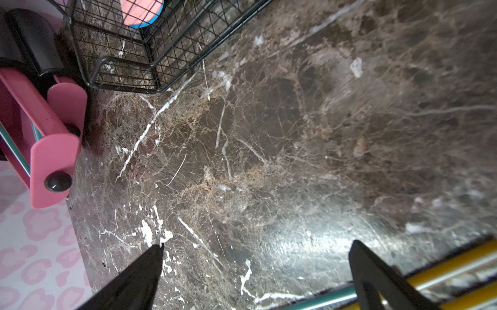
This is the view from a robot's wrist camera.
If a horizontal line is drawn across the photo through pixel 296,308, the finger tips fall above it.
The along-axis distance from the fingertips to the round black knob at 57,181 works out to 17.4 cm.
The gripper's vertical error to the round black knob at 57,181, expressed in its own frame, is 7.5 cm down.
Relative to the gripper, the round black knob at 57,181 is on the left.
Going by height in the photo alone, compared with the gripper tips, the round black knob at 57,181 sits higher.
